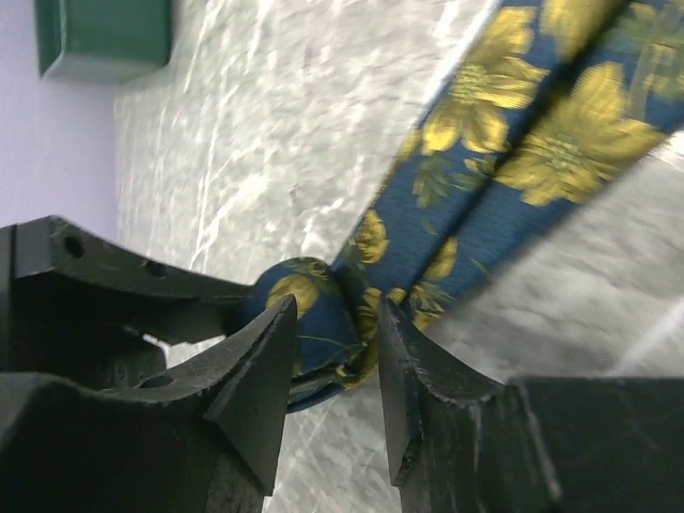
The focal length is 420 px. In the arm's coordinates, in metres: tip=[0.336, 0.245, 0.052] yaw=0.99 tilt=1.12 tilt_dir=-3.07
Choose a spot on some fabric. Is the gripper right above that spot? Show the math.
Fabric: pixel (566, 91)
Spot straight below the gripper: (414, 294)
Gap right in the picture ≈ 0.065 m
Gap up in the picture ≈ 0.065 m
Picture right, in the arm's axes = (cos(yaw), sin(yaw)) = (cos(0.99), sin(0.99)) = (0.549, 0.836)
Picture up, in the arm's axes = (-sin(yaw), cos(yaw)) = (-0.836, 0.549)
Move = gap right × picture right + gap up × picture up = 0.065 × (0.549, 0.836) + 0.065 × (-0.836, 0.549) = (-0.019, 0.090) m
Target = tip + move = (0.336, 0.245) + (-0.019, 0.090) = (0.317, 0.335) m
Distance to move = √((-0.019)² + 0.090²) = 0.092 m
Lined up (within 0.02 m)? 0.092 ≥ 0.02, so no
